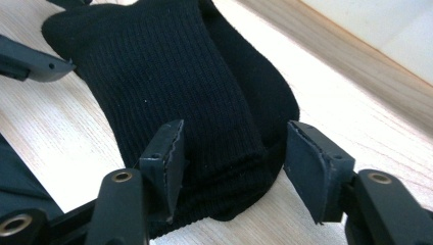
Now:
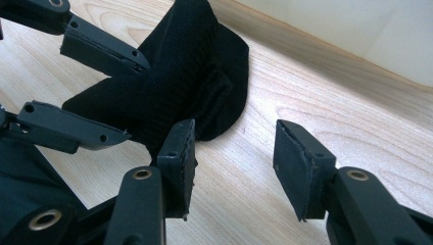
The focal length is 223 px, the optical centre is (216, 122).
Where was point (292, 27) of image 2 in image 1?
[381, 54]
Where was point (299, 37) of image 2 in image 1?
[390, 69]
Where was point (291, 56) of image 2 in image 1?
[378, 95]
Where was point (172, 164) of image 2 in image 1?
on the gripper
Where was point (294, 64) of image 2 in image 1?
[382, 107]
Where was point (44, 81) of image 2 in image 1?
hidden
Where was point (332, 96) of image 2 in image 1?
[430, 157]
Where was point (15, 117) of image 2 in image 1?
moved
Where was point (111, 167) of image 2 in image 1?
hidden
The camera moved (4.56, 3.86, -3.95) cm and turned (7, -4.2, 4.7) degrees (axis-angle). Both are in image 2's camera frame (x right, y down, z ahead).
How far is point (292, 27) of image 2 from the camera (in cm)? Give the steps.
In image 1: (381, 54)
Lens distortion: small
Without the rotation = (381, 54) rotated by (-7, 4.2, -4.7) degrees = (396, 66)
Parallax in x = 396 - 292 = 104 px
Pixels from centre = 396 - 216 = 180 px
Depth = (focal length * move right - pixels from centre * move ahead) / parallax = (223 * 4.56 - 180 * (-3.95)) / 104 = (1016.88 - (-711)) / 104 = 1727.88 / 104 = 16.6 cm
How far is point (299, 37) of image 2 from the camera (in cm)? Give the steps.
In image 1: (390, 69)
Lens distortion: small
Without the rotation = (390, 69) rotated by (-7, 4.2, -4.7) degrees = (409, 80)
Parallax in x = 409 - 299 = 110 px
Pixels from centre = 409 - 216 = 193 px
Depth = (focal length * move right - pixels from centre * move ahead) / parallax = (223 * 4.56 - 193 * (-3.95)) / 110 = (1016.88 - (-762.35)) / 110 = 1779.23 / 110 = 16.2 cm
